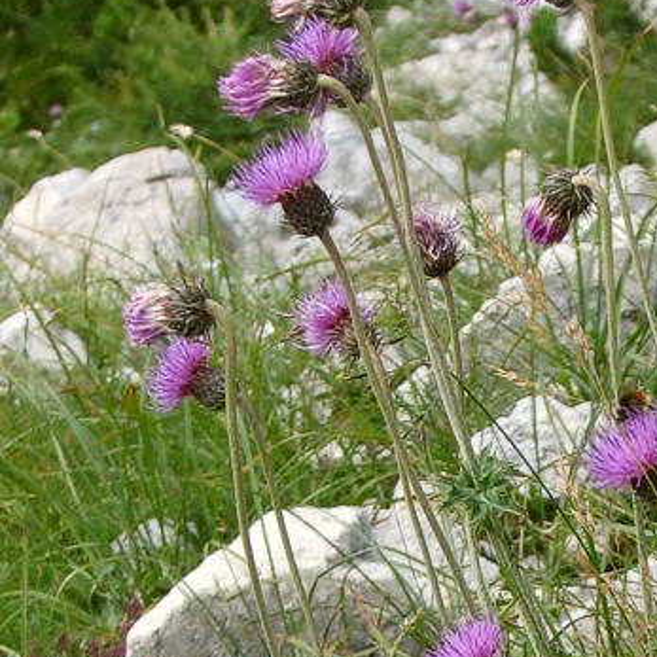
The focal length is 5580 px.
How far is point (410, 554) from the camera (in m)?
2.163
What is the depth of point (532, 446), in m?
2.231
